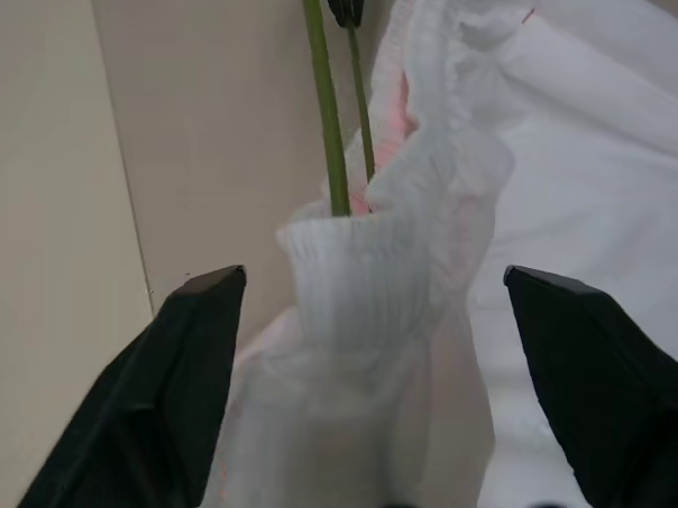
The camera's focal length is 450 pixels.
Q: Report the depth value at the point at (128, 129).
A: around 33.9 centimeters
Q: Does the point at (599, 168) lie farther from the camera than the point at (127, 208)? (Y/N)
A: N
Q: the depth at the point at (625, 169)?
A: around 21.5 centimeters
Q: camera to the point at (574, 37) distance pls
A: around 23.6 centimeters
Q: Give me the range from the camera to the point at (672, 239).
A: around 20.1 centimeters
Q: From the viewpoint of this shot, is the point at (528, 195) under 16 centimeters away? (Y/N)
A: N
